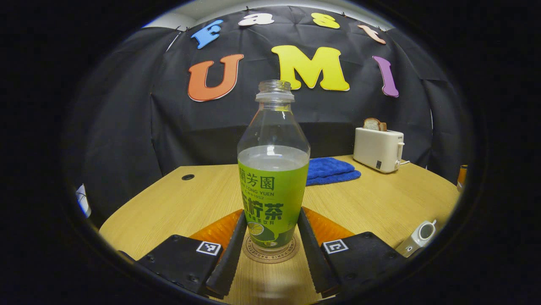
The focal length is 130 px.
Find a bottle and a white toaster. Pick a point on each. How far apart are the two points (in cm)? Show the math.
Bottle: pixel (273, 147), depth: about 9.0 cm
White toaster: pixel (378, 146), depth: about 34.2 cm
Gap across the image: about 35.4 cm
Depth gap = 34.2 - 9.0 = 25.2 cm
Distance = sqrt(gap across the image^2 + depth gap^2) = sqrt(35.4^2 + 25.2^2) = 43.5 cm
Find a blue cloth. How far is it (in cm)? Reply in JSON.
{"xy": [329, 170], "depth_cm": 35.5}
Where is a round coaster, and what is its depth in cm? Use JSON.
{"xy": [263, 256], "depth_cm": 12.4}
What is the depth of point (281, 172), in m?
0.087
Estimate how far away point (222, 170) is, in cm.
47.8
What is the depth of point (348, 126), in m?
0.514
